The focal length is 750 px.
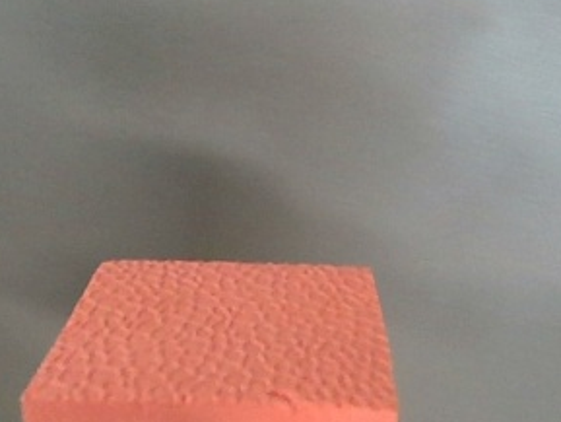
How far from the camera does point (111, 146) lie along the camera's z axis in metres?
0.274

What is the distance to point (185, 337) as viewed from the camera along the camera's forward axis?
5.28 inches

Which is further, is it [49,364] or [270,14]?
[270,14]

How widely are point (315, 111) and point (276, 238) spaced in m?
0.048

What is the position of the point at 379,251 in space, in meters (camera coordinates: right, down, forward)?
(0.035, 0.014, 0.269)

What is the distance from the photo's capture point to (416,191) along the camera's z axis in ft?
0.862

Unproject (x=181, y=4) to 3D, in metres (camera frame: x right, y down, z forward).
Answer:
(-0.034, -0.072, 0.259)

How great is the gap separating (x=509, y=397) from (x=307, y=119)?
0.125 meters

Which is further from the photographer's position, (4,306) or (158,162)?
(4,306)

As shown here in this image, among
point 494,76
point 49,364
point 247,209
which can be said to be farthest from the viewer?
point 247,209

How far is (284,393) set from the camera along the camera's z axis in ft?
0.387

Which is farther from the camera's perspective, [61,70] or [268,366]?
[61,70]

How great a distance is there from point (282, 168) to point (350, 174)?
2.4 centimetres

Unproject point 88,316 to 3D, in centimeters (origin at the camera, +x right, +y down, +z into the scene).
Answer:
(-3.6, 2.0, 14.2)

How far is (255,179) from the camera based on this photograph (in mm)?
269

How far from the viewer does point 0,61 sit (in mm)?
272

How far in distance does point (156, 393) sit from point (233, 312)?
30 mm

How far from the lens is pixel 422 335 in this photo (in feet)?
0.898

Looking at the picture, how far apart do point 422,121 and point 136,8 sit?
10.7cm

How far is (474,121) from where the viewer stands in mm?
255

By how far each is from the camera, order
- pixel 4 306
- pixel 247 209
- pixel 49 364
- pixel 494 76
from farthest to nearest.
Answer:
pixel 4 306 → pixel 247 209 → pixel 494 76 → pixel 49 364

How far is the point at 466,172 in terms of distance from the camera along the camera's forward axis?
25.9 cm
